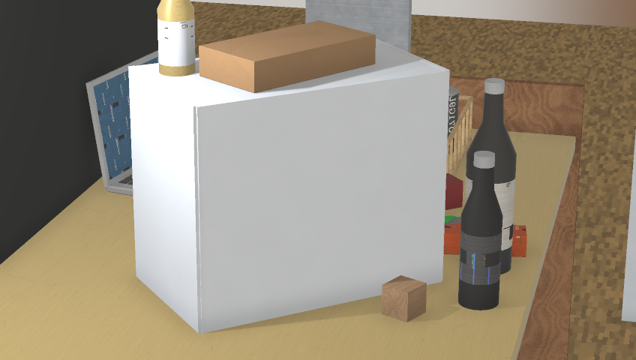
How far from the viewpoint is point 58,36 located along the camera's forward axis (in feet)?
8.414

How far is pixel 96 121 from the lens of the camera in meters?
2.697

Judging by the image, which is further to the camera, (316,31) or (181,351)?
(316,31)

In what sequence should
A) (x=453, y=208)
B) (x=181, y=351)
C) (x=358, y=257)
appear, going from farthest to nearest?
(x=453, y=208), (x=358, y=257), (x=181, y=351)

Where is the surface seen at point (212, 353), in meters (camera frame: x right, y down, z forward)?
(-0.144, 0.238, 2.114)

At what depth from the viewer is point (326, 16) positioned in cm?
539.7

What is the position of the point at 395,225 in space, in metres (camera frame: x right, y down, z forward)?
(0.115, 0.067, 2.282)

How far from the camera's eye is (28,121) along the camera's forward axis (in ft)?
8.117

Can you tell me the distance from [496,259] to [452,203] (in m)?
0.424

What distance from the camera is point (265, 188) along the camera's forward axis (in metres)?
2.155

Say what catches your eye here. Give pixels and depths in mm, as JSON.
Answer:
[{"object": "box", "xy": [286, 55], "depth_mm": 2154}]

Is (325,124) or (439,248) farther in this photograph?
(439,248)

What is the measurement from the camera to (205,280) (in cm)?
215.3

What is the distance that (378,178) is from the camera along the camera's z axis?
2242 mm

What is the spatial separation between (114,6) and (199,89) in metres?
0.713

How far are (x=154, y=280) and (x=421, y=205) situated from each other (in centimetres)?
41.2

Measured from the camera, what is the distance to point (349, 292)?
2.277 meters

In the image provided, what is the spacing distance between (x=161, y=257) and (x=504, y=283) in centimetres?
52.4
